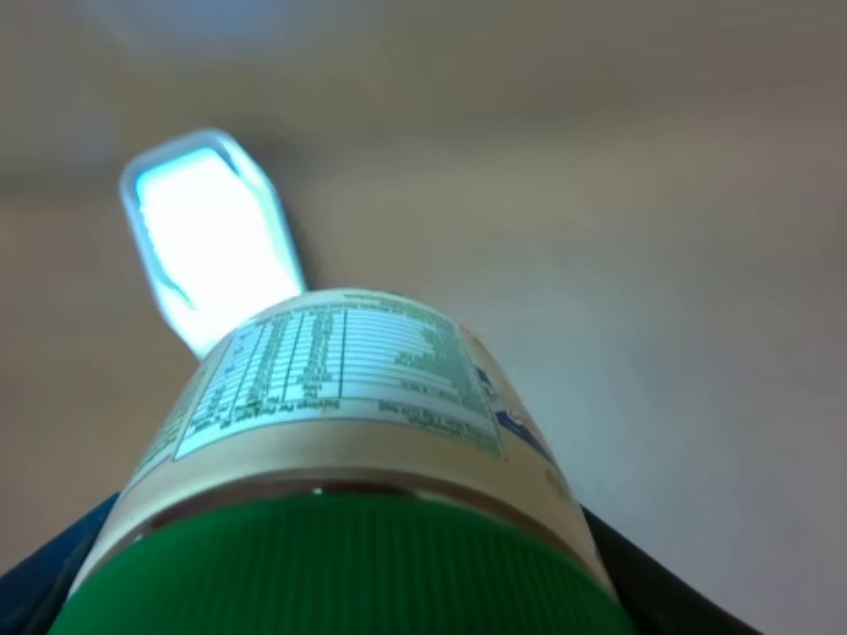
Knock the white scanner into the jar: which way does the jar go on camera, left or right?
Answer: right
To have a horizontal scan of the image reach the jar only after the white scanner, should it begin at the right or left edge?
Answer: left
